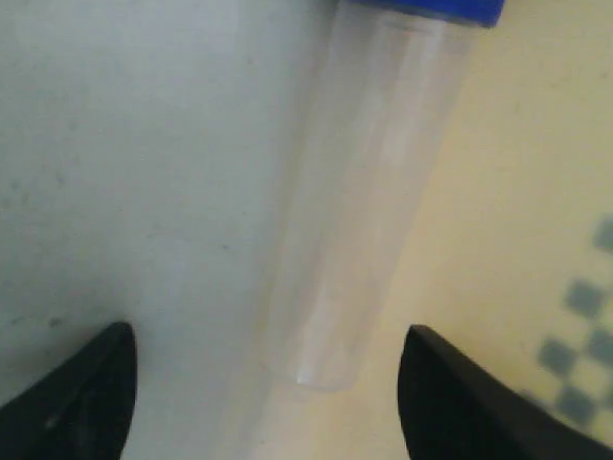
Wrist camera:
* **left/right shift for the dark-blue cap at column 455, row 8:** 3.1 centimeters to the right.
* **range to the dark-blue cap at column 455, row 8:** 8.8 centimeters.
